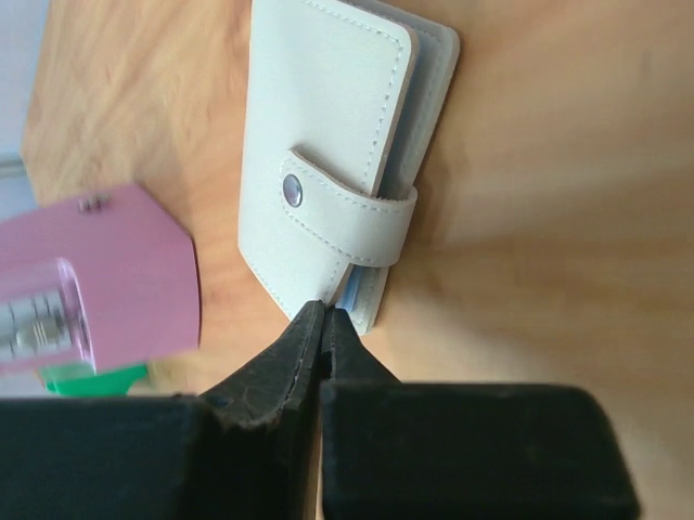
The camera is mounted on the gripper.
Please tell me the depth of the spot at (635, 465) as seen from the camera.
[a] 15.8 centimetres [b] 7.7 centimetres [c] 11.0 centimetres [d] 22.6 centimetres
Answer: [c]
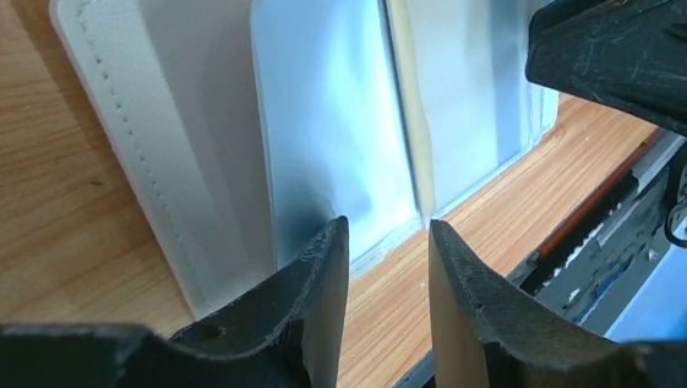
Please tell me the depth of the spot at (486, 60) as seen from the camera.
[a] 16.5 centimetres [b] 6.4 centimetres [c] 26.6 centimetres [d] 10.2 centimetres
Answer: [a]
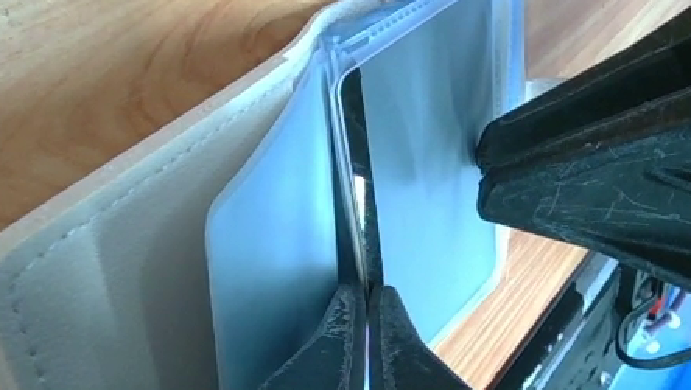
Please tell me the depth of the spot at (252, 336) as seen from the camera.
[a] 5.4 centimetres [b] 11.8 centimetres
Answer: [b]
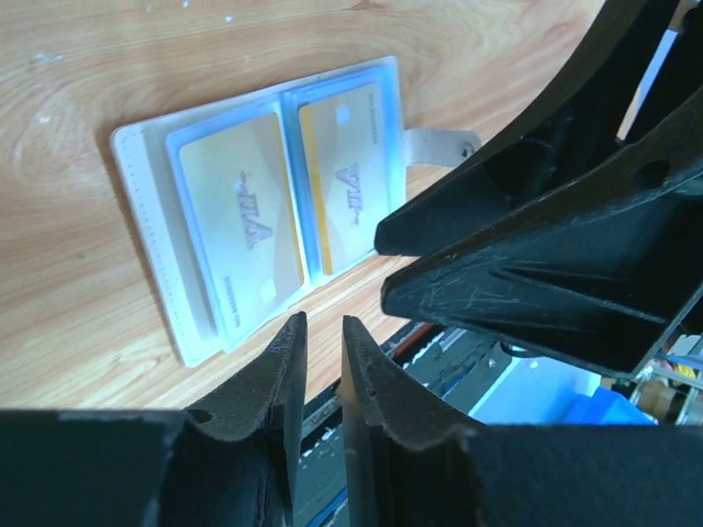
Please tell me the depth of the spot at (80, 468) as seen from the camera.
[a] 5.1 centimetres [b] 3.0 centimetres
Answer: [b]
